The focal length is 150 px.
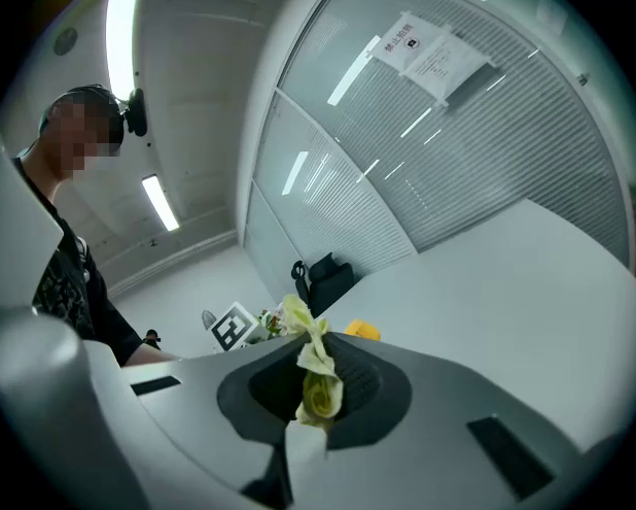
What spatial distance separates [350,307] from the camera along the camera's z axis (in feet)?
2.236

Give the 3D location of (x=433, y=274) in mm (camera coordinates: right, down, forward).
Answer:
(387, 65, 451)

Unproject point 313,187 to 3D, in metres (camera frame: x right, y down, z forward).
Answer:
(-0.035, -0.530, 1.154)

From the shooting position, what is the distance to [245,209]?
97.31 inches

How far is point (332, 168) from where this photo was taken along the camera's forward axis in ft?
3.135

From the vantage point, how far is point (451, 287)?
1.062ft

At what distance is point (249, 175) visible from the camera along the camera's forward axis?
1.866 metres

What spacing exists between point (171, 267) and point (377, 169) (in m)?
4.437

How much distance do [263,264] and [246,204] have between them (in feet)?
3.873

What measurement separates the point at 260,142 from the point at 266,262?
197.1 centimetres

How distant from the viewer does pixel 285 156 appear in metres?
1.239

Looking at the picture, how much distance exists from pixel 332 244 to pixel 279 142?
1059 mm

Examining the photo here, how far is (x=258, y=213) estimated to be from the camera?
7.080ft

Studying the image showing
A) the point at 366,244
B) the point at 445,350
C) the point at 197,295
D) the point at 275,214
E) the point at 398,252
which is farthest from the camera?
the point at 197,295

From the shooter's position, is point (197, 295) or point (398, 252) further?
point (197, 295)

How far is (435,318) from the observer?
0.899ft

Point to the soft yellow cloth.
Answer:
[318,365]

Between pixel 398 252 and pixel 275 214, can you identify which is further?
pixel 275 214
